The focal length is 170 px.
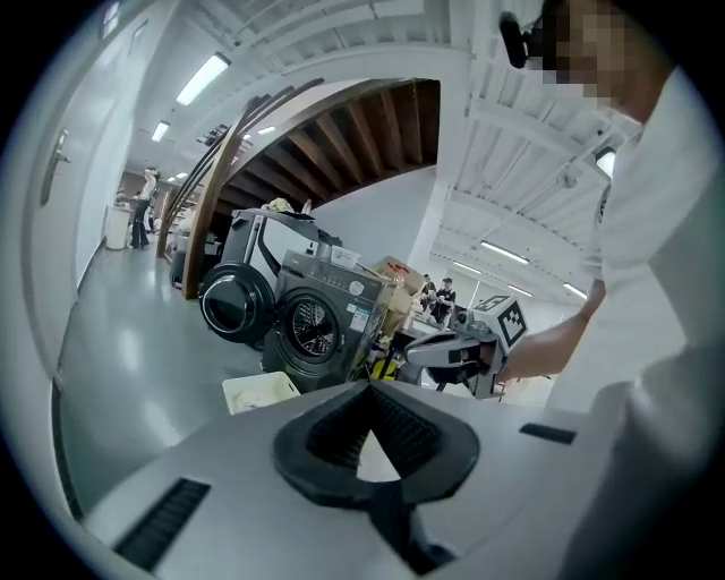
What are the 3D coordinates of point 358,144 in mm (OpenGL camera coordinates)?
(-67, 1544, -1458)

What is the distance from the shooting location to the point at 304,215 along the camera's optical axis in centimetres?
122.0

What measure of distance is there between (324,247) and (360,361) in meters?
1.230

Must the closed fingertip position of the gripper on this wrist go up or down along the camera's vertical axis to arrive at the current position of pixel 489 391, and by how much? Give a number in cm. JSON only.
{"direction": "down", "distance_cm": 10.7}

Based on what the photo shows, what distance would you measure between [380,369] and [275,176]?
2295 millimetres

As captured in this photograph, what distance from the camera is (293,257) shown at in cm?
89.0

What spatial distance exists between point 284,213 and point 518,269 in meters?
5.761

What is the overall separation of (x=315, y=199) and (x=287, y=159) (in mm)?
911

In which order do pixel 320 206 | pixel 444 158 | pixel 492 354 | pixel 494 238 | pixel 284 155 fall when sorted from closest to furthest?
pixel 492 354 < pixel 284 155 < pixel 444 158 < pixel 320 206 < pixel 494 238

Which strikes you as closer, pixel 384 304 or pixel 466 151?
pixel 384 304

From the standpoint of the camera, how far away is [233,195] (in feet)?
5.196

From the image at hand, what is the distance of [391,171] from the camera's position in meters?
1.994

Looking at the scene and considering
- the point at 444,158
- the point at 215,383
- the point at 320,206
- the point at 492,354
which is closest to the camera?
the point at 492,354

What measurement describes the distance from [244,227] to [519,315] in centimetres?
154.1

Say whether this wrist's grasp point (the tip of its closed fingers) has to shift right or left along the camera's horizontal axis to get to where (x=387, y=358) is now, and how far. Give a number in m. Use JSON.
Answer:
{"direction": "right", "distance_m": 0.158}

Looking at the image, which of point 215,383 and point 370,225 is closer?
point 215,383

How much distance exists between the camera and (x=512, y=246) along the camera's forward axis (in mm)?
3049

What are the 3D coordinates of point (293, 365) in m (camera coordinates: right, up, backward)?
(-0.422, -0.437, -0.929)

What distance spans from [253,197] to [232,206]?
1.071 feet

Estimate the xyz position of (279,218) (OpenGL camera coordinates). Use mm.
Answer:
(-613, 531, -1093)

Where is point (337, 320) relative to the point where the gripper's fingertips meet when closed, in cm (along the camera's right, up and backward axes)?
(-14.4, -8.3, -70.7)

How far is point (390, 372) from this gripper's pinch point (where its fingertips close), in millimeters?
1419

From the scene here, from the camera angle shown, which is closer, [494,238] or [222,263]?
[222,263]

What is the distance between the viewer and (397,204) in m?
2.085

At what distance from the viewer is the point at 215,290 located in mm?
740

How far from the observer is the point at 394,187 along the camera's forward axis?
2.064 m

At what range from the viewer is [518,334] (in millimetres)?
197
